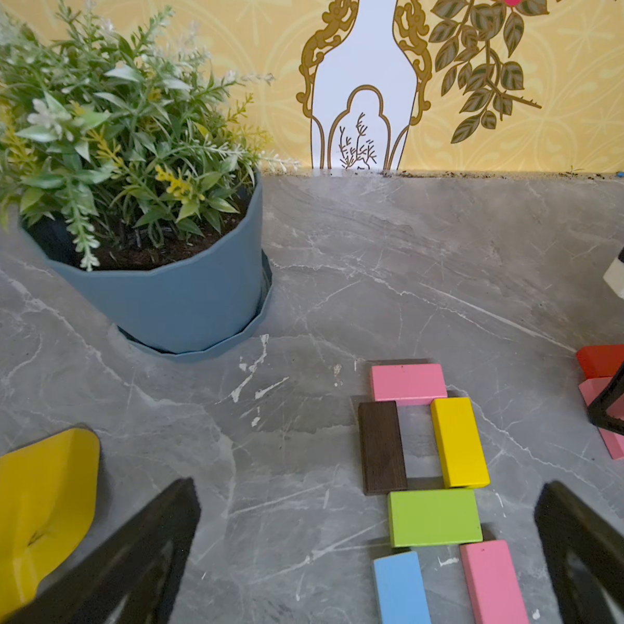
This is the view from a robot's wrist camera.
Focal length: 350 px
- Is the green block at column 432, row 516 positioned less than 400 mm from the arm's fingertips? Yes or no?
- Yes.
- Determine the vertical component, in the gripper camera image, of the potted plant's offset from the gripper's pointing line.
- 78 mm up.
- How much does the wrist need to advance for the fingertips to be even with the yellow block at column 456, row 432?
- 132 mm.
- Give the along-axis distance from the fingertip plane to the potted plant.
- 111 mm.
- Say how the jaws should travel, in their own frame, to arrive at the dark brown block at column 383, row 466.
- 16 mm right, then 121 mm down, then 109 mm forward.
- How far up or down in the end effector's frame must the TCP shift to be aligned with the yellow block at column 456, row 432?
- 115 mm down.
